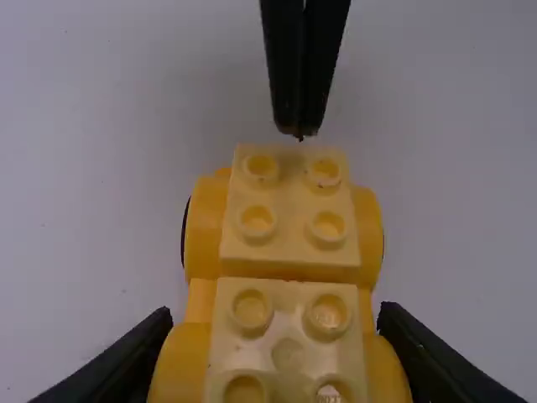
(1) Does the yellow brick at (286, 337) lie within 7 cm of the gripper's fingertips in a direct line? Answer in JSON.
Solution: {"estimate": true}
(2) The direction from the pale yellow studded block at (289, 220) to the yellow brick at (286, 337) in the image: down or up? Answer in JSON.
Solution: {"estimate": "down"}
